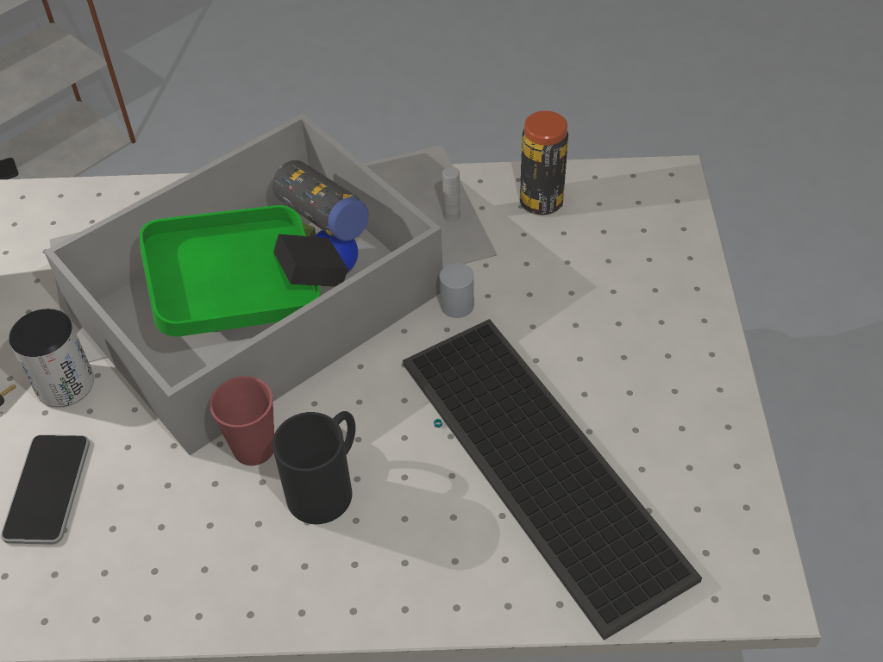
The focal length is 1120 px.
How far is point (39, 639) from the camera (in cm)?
121.0
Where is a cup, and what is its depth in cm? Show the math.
Pixel: (244, 409)
Edge pixels: (240, 377), (244, 464)
Apparent size = √((244 - 240)² + (464 - 377)²) = 87 px
Actual size ≈ 10.5 cm
Distance from the camera = focal length × actual size / apparent size = 1120 × 10.5 / 87 = 135.2 cm
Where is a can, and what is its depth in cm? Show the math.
Pixel: (52, 357)
Edge pixels: (30, 312), (75, 401)
Apparent size = √((75 - 30)² + (401 - 312)²) = 100 px
Actual size ≈ 12.4 cm
Distance from the camera = focal length × actual size / apparent size = 1120 × 12.4 / 100 = 138.9 cm
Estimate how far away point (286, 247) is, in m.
1.397
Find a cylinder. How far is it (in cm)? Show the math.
Pixel: (457, 290)
Edge pixels: (457, 263), (457, 317)
Apparent size = 317 - 263 = 54 px
Actual size ≈ 7.2 cm
Distance from the camera = focal length × actual size / apparent size = 1120 × 7.2 / 54 = 149.3 cm
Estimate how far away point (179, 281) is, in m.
1.396
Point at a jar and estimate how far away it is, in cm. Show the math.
Pixel: (543, 162)
Edge pixels: (542, 214), (546, 111)
Apparent size = √((546 - 542)² + (214 - 111)²) = 103 px
Actual size ≈ 15.0 cm
Distance from the camera = focal length × actual size / apparent size = 1120 × 15.0 / 103 = 163.1 cm
